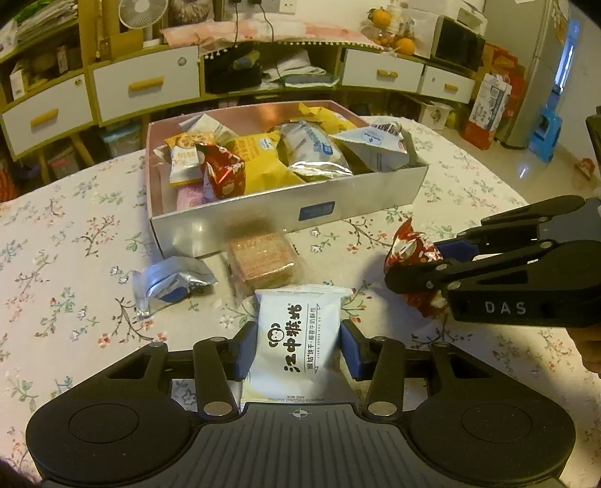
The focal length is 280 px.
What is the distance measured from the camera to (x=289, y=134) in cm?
27.0

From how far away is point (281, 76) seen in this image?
88.5cm

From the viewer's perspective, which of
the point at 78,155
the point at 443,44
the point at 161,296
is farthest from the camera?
the point at 443,44

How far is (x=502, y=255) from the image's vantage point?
11.4 centimetres

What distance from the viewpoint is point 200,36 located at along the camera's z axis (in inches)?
25.80

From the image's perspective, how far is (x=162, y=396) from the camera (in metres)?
0.060

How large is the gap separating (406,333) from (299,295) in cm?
8.1

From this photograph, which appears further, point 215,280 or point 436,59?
point 436,59

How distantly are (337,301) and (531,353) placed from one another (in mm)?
182

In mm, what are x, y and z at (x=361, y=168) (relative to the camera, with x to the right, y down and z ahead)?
(57, -86, 251)

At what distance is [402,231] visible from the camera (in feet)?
0.585

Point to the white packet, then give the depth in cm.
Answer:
(297, 338), 14.4 cm

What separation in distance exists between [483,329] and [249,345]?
0.178 m

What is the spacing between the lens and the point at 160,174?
0.886 feet

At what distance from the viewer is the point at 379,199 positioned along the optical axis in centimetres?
25.1

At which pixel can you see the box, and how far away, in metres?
[293, 211], 0.214 metres

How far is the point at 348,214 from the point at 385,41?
1357 millimetres

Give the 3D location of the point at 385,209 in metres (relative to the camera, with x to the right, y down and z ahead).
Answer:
(0.083, -0.050, 0.266)

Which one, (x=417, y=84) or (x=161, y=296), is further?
(x=417, y=84)
